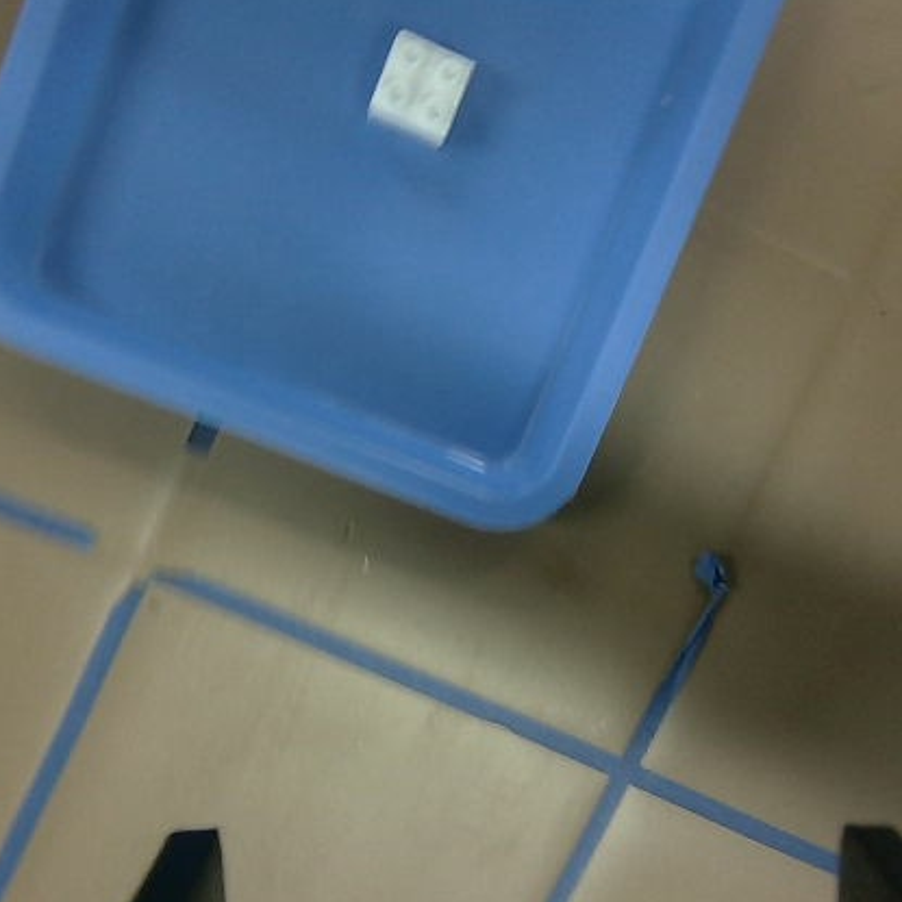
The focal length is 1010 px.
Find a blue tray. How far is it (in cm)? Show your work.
Pixel: (188, 222)
Opposite edges: (26, 6), (676, 254)
Apparent size = √((676 − 26)² + (254 − 6)²) = 696 px
Real size ≈ 26.7 cm
Distance from the camera = focal length × real size / apparent size = 1010 × 26.7 / 696 = 38.7 cm
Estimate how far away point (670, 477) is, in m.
0.459
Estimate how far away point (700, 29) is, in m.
0.425
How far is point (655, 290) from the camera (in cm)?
41.4
